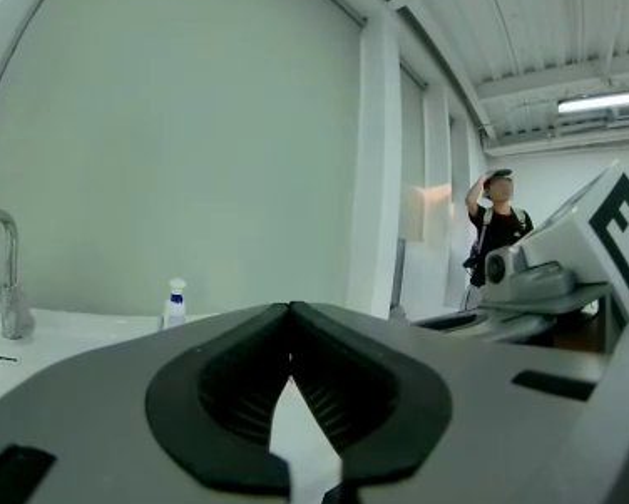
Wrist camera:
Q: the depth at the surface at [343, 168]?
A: I'd estimate 121.7 centimetres.
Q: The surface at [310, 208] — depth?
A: It's about 109.4 centimetres away.
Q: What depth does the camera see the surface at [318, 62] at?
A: Somewhere near 100.5 centimetres.
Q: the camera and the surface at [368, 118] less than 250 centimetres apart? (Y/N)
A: Y
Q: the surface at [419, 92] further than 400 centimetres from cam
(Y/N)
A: N
